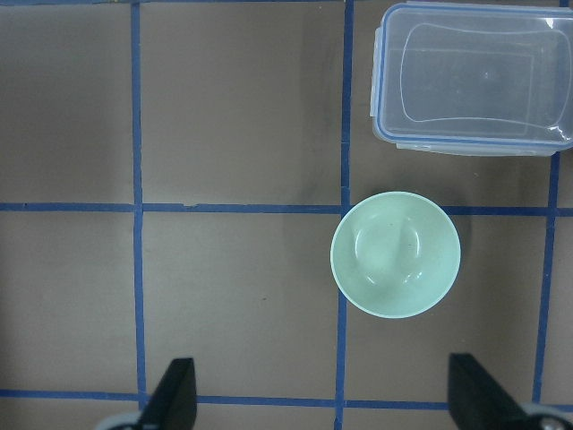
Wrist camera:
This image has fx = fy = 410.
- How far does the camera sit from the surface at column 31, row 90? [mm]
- Estimated at 481 mm.
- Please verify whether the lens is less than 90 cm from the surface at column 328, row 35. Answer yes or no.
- Yes
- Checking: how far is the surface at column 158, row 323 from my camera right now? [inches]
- The depth is 19.8 in.
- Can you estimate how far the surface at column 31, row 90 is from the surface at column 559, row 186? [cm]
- approx 61.8 cm
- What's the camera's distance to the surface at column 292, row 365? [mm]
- 502 mm or so.
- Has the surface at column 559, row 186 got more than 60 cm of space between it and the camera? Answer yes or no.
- No
